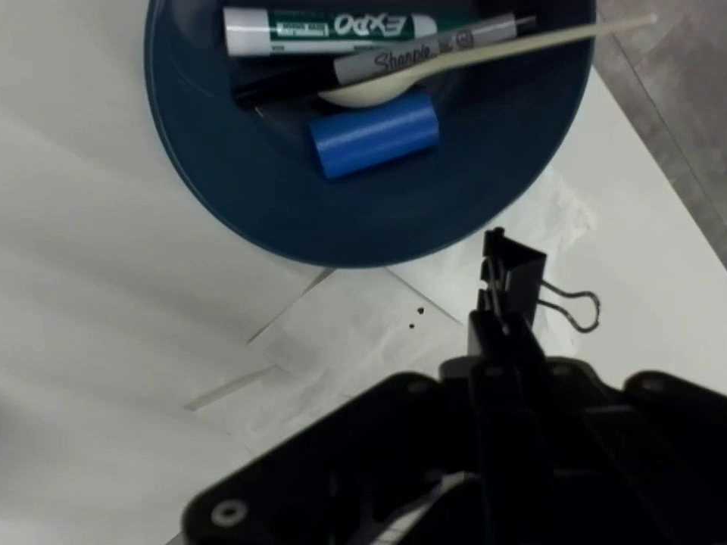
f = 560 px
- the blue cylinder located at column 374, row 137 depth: 27 cm
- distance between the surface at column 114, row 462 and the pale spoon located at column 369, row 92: 35 cm
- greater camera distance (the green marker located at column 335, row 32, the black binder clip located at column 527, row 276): the green marker
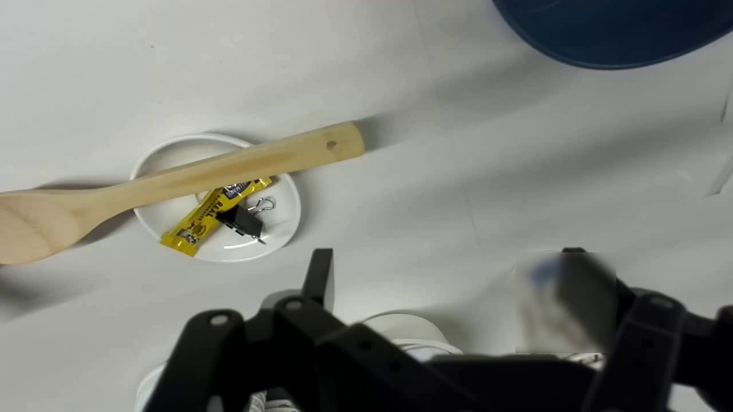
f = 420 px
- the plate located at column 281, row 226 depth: 33 cm
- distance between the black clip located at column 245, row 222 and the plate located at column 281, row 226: 3 cm
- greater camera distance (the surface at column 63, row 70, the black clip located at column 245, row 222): the black clip located at column 245, row 222
